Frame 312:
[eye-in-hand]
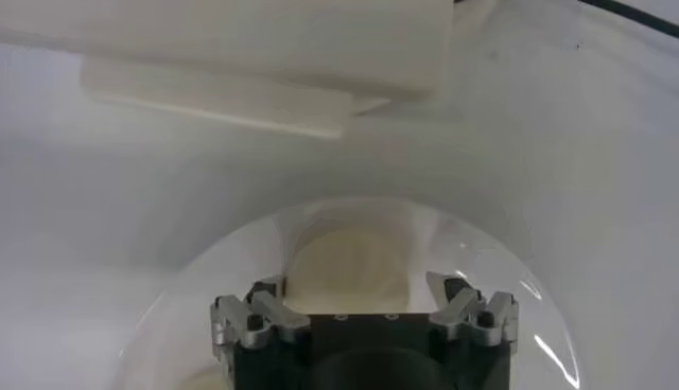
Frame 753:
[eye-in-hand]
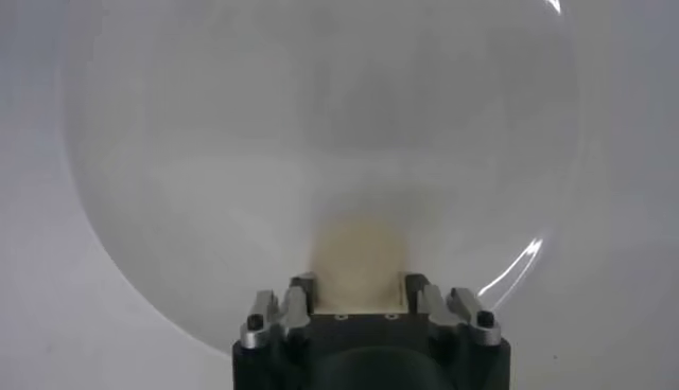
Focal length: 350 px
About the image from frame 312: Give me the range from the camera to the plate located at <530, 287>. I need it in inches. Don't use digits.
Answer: ten inches
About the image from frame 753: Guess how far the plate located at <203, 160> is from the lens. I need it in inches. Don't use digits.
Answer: eight inches
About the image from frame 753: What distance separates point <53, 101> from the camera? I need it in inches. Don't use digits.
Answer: eight inches
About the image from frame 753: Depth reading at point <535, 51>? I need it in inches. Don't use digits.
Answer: nine inches
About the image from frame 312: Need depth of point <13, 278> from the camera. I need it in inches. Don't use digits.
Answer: eight inches
